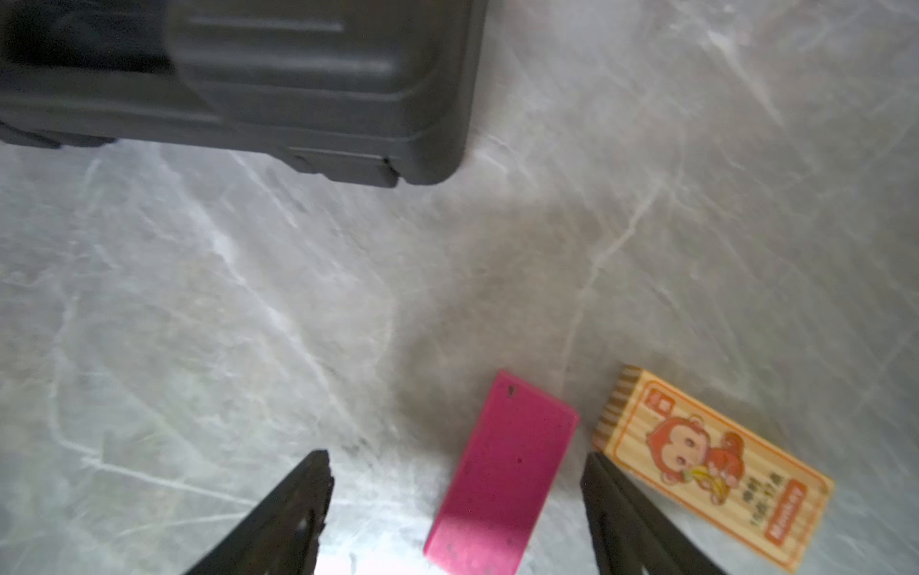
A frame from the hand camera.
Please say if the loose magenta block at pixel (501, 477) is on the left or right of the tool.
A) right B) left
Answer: A
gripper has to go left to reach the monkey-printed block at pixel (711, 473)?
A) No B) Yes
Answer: A
